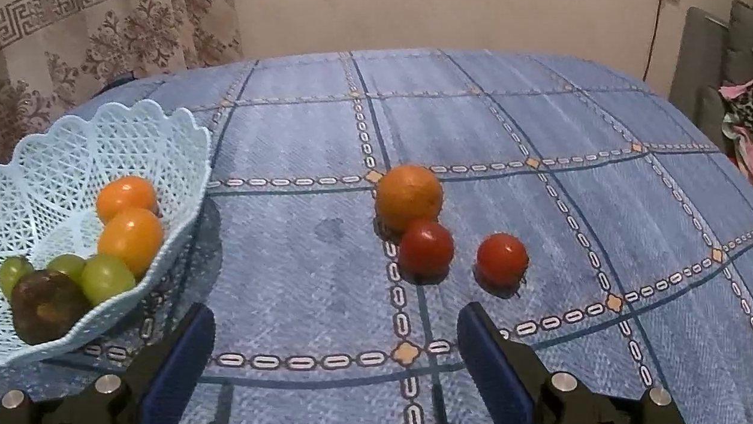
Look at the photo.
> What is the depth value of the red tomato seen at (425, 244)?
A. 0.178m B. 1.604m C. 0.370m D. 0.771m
A
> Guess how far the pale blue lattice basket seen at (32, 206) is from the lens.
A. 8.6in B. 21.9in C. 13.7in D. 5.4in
A
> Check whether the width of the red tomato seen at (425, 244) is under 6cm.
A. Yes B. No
A
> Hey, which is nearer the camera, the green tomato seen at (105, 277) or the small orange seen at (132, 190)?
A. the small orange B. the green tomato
B
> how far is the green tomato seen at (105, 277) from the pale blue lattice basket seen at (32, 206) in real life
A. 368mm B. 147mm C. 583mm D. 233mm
B
